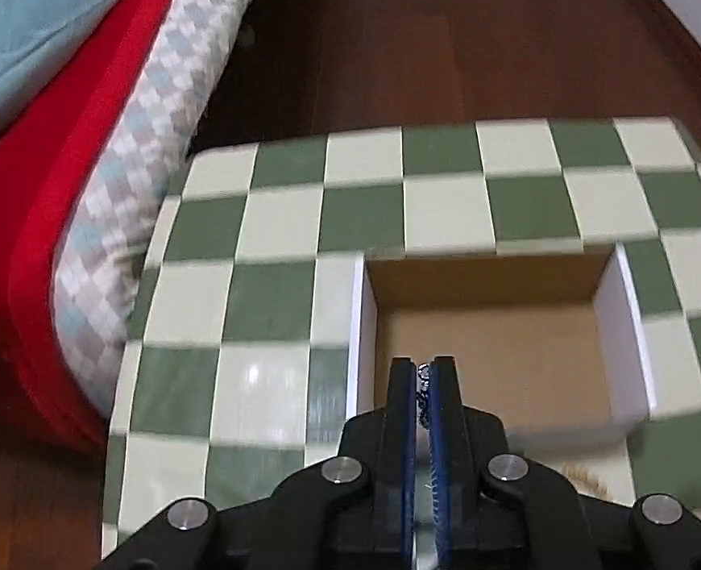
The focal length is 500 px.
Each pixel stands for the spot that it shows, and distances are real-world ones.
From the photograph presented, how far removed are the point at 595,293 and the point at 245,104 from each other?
1120mm

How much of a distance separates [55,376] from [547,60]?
1.31 m

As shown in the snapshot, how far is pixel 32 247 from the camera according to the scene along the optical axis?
41.2 cm

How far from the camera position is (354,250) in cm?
41.1

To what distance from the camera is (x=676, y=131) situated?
0.42 meters

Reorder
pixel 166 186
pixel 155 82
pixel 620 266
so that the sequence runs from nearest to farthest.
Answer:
pixel 620 266, pixel 166 186, pixel 155 82

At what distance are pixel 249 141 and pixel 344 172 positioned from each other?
771 mm

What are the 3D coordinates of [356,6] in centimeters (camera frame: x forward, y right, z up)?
(143.6, -0.3, 90.2)

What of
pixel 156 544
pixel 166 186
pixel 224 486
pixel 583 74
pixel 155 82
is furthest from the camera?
pixel 583 74

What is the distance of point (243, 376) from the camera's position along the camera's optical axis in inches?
14.52

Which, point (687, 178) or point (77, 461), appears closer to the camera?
point (687, 178)

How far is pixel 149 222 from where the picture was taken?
1.659ft

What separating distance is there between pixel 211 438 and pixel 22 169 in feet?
1.28

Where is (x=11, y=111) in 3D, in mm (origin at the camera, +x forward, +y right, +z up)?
(521, -467, 214)

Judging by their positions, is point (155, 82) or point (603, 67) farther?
point (603, 67)

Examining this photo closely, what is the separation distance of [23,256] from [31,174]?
4.79 inches

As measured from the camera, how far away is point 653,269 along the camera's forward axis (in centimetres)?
35.3

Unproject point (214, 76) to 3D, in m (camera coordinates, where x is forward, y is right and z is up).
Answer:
(0.662, -0.207, 0.298)

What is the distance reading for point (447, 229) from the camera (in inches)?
16.00

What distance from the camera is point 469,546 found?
0.06 metres

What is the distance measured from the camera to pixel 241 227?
44.3 cm

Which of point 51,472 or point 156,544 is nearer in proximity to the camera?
point 156,544

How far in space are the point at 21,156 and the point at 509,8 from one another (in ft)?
4.67
